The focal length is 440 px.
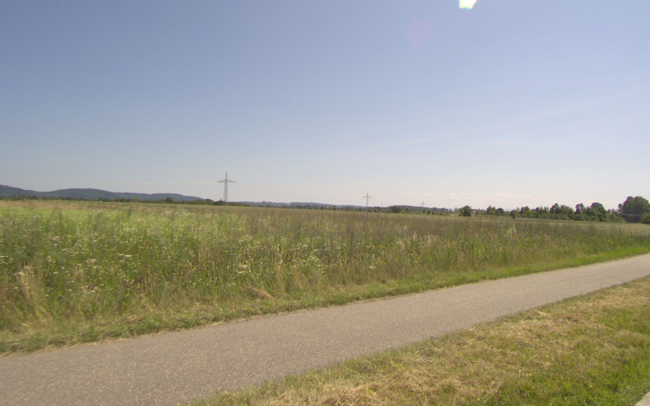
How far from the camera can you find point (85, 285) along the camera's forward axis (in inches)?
353

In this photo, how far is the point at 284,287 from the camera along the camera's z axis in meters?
9.87

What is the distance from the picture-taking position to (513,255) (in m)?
17.0

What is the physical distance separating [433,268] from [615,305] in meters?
6.41

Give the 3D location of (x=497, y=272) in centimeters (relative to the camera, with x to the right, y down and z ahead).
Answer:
(550, 216, 1403)

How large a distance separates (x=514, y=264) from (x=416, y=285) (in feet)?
24.4

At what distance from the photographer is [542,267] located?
640 inches

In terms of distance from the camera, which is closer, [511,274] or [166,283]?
[166,283]

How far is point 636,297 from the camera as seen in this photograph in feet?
29.9

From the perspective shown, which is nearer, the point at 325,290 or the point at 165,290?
the point at 165,290

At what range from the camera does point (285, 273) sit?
11.4 metres

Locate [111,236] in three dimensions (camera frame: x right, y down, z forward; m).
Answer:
(-8.14, 1.23, 16.40)

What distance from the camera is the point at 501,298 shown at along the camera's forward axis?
10.2m

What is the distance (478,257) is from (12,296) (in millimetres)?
13420

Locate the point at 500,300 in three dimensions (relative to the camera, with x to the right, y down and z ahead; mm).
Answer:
(3995, 2132, 9983)

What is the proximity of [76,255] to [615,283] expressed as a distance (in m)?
14.8

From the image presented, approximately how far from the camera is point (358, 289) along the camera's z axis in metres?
10.4

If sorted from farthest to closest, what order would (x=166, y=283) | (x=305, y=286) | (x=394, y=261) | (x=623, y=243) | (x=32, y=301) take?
1. (x=623, y=243)
2. (x=394, y=261)
3. (x=305, y=286)
4. (x=166, y=283)
5. (x=32, y=301)

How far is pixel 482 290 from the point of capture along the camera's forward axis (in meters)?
11.2

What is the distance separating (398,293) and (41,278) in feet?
25.0

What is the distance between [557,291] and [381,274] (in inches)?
175

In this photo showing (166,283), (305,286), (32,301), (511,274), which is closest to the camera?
(32,301)

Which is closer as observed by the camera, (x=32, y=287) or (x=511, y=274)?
(x=32, y=287)
